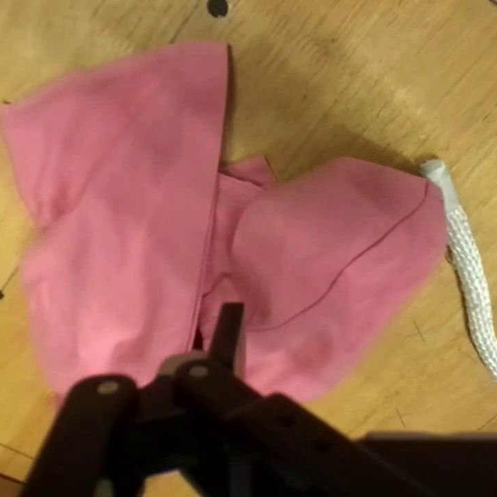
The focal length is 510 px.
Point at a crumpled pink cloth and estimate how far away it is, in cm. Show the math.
Pixel: (132, 228)
Edge pixels: (25, 254), (441, 194)
Size in pixels = sqrt((441 - 25)^2 + (254 - 194)^2) = 420 px
Real size: about 21.5 cm
Depth = focal length * real size / size in pixels = 510 * 21.5 / 420 = 26.1 cm
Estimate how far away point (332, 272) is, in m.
0.251
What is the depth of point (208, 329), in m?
0.252
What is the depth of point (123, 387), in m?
0.108
